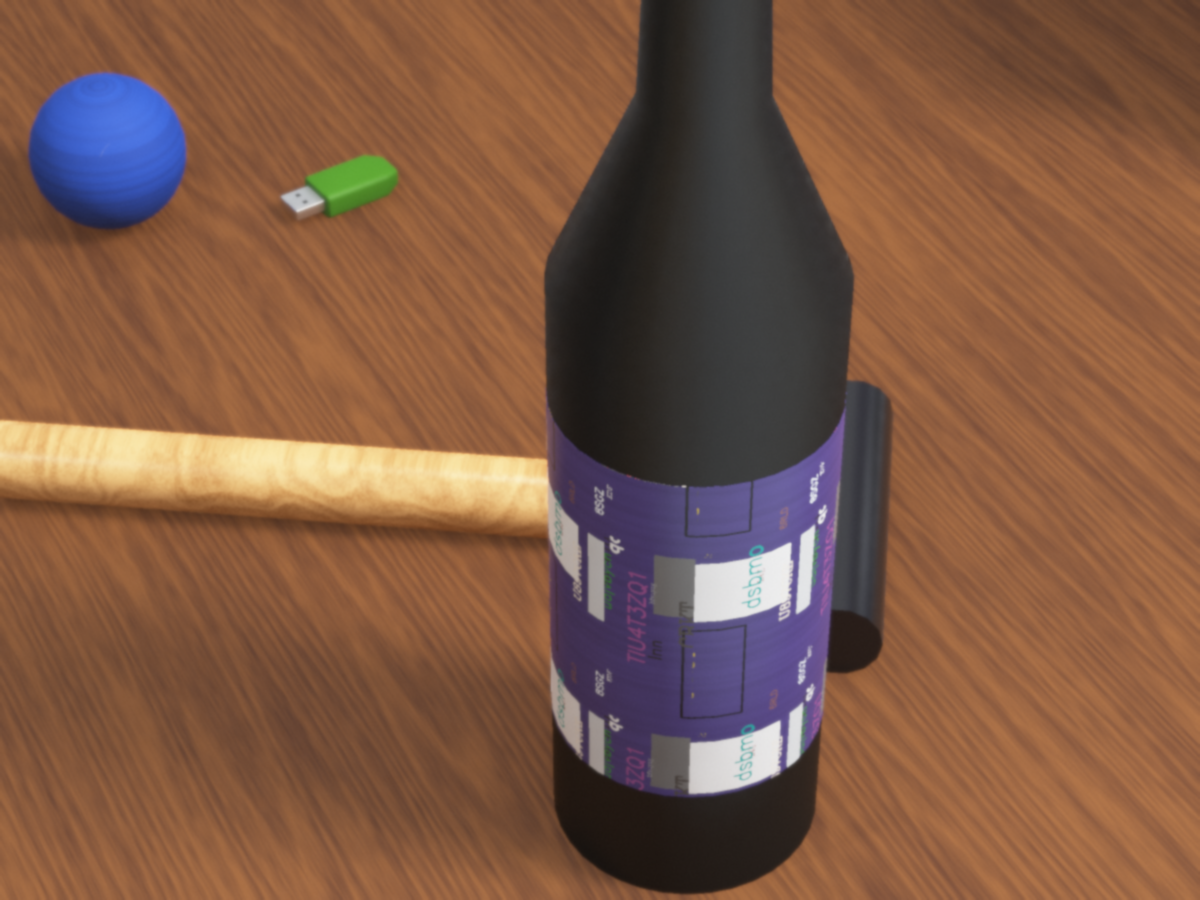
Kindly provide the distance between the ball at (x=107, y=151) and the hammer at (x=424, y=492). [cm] about 19.9 cm
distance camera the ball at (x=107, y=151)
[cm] about 95.2 cm
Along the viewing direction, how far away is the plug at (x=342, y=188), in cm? about 99.4 cm
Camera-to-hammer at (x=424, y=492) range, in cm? about 84.6 cm
